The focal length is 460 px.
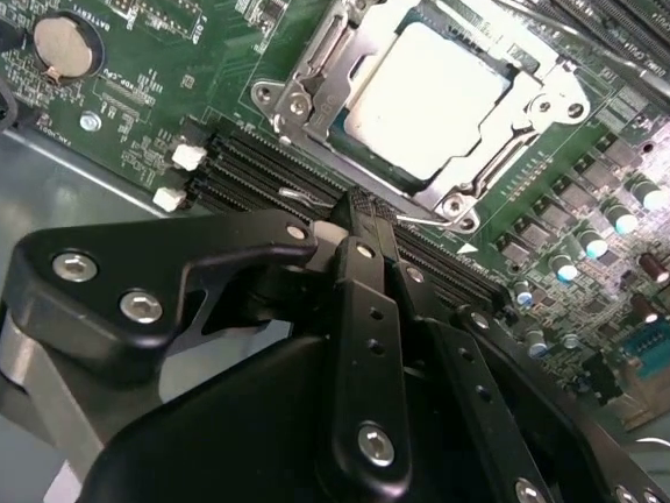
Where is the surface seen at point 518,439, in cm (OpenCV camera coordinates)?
(3.0, 3.1, 7.6)

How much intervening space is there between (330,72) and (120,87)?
79 millimetres

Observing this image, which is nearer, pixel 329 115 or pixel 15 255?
pixel 15 255

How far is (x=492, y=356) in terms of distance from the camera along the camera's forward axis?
10.7cm

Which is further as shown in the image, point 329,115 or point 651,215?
point 651,215

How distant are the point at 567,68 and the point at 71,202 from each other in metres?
0.182

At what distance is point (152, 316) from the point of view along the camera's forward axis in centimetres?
6.9

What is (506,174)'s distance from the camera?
0.573ft

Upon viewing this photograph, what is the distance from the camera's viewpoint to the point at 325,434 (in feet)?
0.210

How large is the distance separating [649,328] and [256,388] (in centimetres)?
20.8

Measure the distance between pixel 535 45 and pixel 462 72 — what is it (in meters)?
0.025

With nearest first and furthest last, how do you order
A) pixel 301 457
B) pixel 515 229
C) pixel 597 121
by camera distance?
pixel 301 457, pixel 597 121, pixel 515 229

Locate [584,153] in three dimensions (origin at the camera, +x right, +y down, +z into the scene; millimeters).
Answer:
(91, -36, 168)

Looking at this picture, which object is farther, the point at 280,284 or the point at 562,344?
the point at 562,344

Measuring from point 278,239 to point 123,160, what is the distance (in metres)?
0.113

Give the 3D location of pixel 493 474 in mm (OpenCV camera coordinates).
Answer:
(23, 32, 67)

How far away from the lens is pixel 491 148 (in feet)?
0.539

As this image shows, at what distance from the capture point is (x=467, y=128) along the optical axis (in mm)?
159

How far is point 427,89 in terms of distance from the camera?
0.152 metres

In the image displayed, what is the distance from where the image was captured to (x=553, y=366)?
230 mm

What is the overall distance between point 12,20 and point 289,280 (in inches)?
5.61

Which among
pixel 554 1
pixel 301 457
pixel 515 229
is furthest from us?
pixel 515 229

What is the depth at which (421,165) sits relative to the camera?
167mm
